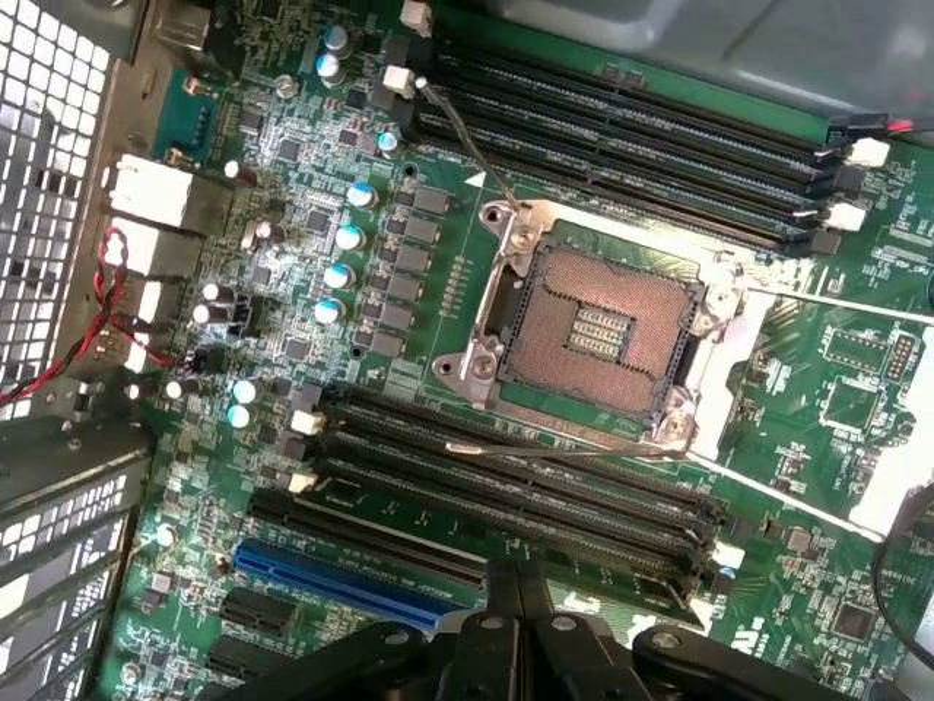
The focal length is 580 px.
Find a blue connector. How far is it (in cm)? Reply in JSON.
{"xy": [343, 576], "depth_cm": 21.1}
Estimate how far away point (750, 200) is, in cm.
19.2
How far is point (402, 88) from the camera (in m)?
0.180
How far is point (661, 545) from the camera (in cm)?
20.4
